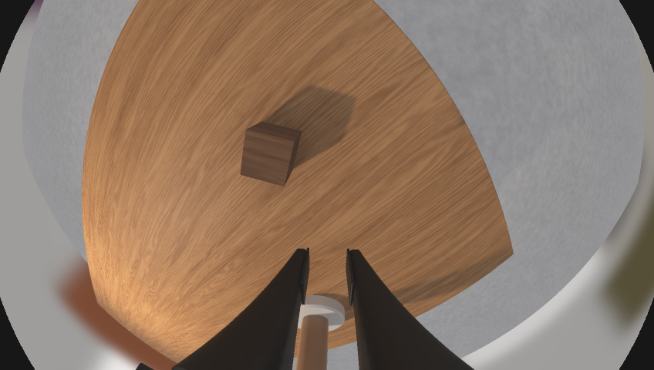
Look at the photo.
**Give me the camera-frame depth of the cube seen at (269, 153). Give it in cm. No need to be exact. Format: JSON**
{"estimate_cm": 16}

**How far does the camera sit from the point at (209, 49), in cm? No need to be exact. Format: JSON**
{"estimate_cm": 15}

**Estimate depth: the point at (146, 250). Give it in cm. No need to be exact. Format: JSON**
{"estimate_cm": 27}

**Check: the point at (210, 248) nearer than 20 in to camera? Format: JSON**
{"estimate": true}

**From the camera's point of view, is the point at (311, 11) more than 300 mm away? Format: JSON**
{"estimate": false}

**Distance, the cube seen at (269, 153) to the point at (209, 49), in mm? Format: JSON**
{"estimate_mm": 122}

